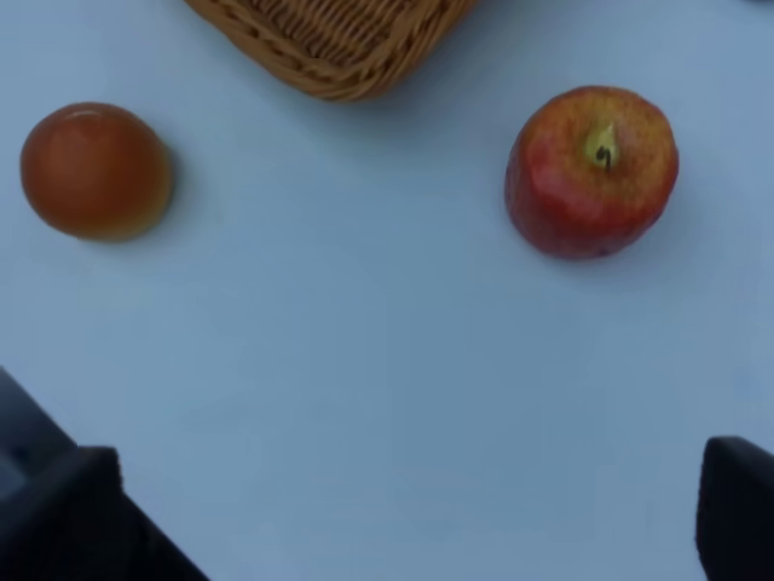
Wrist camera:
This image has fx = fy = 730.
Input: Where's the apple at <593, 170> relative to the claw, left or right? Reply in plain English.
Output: The side of the gripper that the apple at <593, 170> is on is the right.
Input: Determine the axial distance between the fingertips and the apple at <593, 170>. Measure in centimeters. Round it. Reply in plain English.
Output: The apple at <593, 170> lies ahead of the gripper tips, along the gripper axis, by 21 cm.
